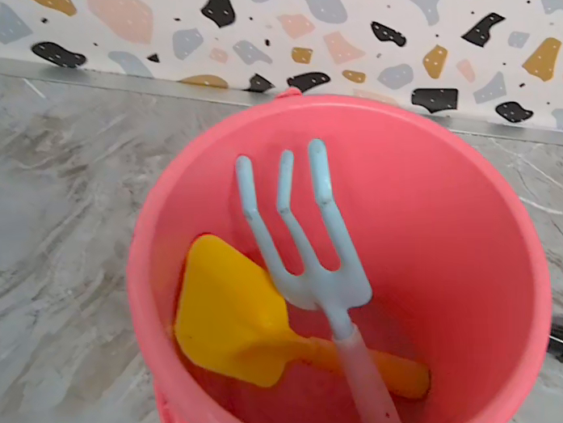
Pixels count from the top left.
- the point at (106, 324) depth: 44.4 centimetres.
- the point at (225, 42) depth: 57.8 centimetres.
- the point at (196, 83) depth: 62.0 centimetres.
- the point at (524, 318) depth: 26.2 centimetres.
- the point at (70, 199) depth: 50.7 centimetres.
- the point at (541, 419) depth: 40.2 centimetres.
